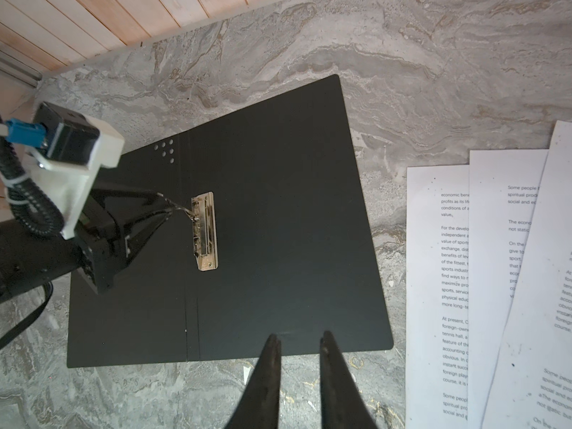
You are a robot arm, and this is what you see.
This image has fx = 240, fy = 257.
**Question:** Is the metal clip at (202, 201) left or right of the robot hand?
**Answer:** Easy: left.

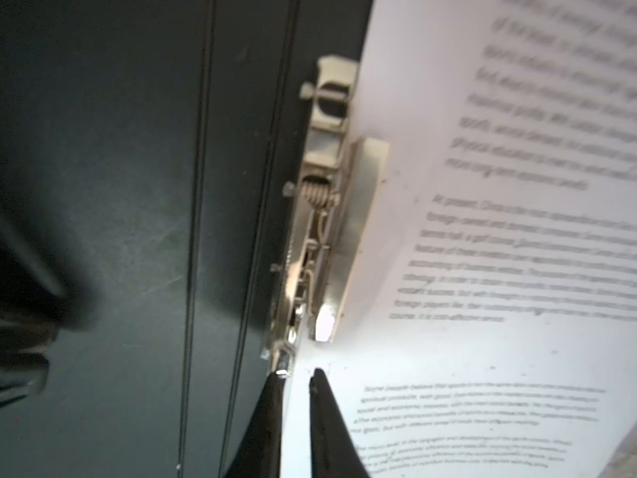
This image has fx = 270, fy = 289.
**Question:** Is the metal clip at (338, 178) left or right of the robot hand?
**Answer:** Easy: right.

